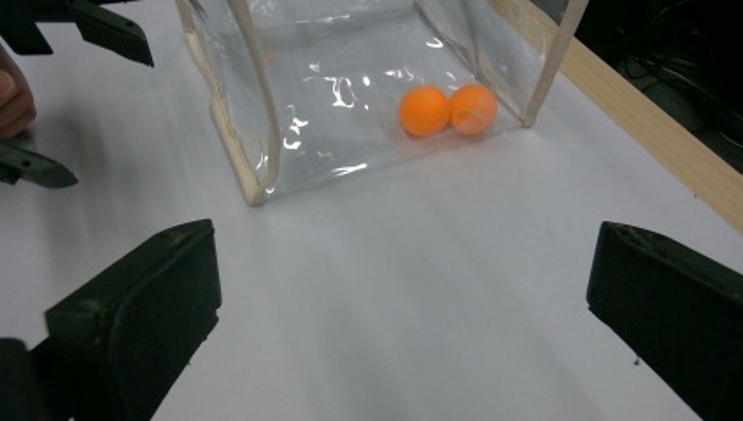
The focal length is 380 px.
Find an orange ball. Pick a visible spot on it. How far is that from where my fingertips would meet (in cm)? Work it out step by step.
Where the fingertips would meet: at (400, 232), depth ≈ 11.2 cm
Orange ball: at (424, 104), depth ≈ 28.9 cm
Forward = object depth - fingertip depth = 28.9 - 11.2 = 17.7 cm
Right of the fingertips ≈ 3.2 cm
Down from the fingertips ≈ -8.7 cm
Distance = sqrt(forward^2 + right^2 + down^2) = sqrt(17.7^2 + 3.2^2 + (-8.7)^2) = 20.0 cm
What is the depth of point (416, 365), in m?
0.217
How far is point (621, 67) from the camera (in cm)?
149.4
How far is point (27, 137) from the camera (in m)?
0.275
